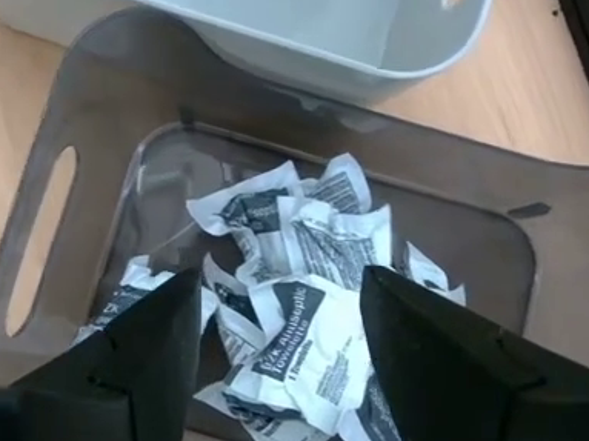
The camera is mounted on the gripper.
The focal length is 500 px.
How far do you reckon the spot at (265, 40) is from the spot at (8, 36)? Measure in mm.
137mm

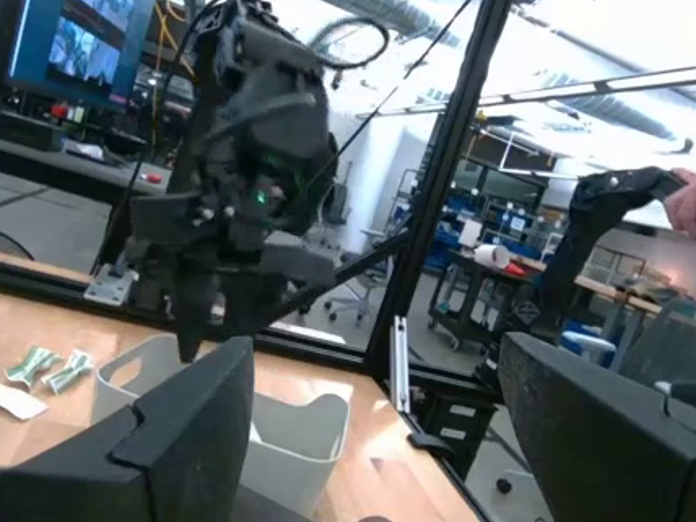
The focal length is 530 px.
How far do you reckon the spot at (610, 301) is from the spot at (220, 491)? Measure in mm.
4232mm

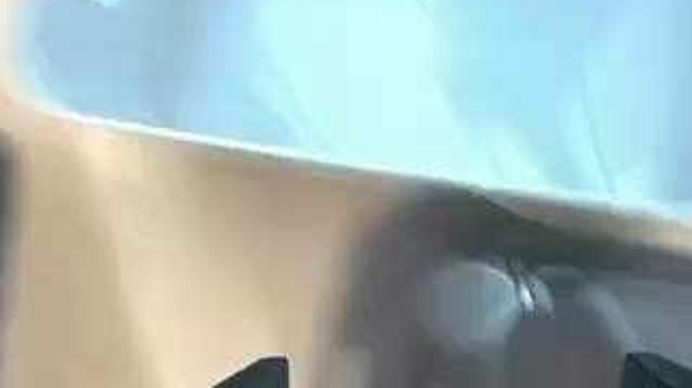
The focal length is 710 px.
How far do you reckon the spot at (7, 365) is from the spot at (352, 20)? Measure in mm.
180mm

